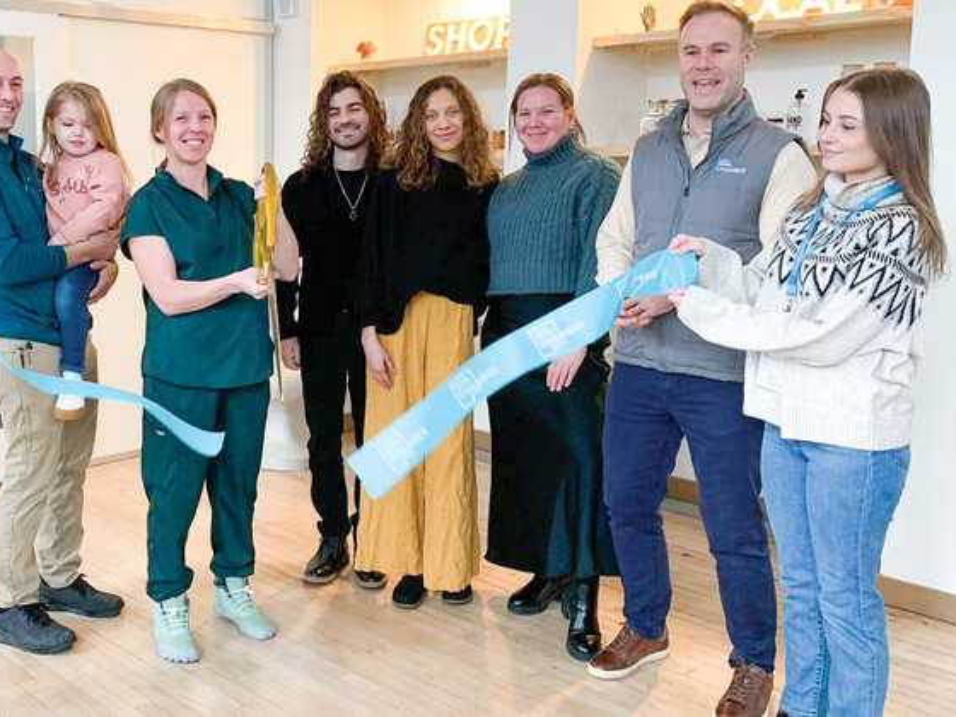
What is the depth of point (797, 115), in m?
4.570
